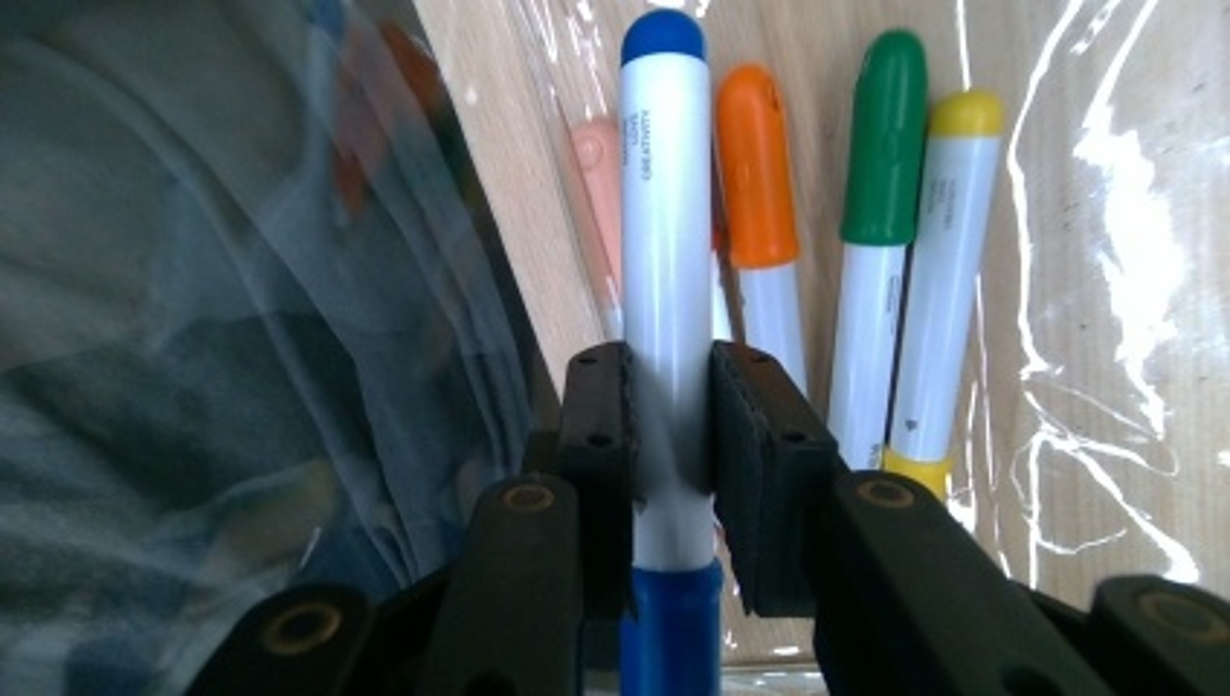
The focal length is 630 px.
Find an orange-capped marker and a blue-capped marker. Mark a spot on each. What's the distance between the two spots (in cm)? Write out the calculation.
Orange-capped marker: at (752, 152), depth ~ 14.7 cm
Blue-capped marker: at (671, 636), depth ~ 10.1 cm
Offset in the image plane ~ 9.5 cm
Depth offset = 14.7 - 10.1 = 4.6 cm
Straight-line distance = sqrt(offset in the image plane**2 + depth offset**2) = sqrt(9.5**2 + 4.6**2) = 10.6 cm
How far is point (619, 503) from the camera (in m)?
0.075
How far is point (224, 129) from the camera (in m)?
0.208
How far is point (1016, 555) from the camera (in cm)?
18.5
